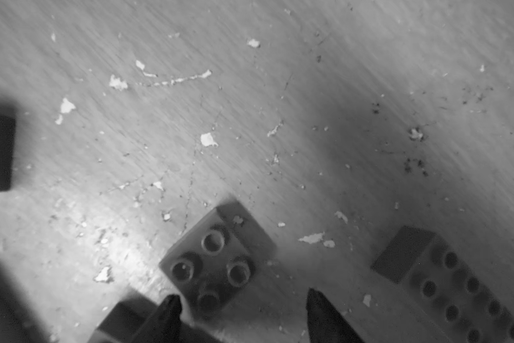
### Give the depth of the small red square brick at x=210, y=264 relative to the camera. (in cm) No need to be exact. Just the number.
9

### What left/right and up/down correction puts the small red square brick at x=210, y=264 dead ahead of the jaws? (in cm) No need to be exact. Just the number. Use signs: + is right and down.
[-1, -2]

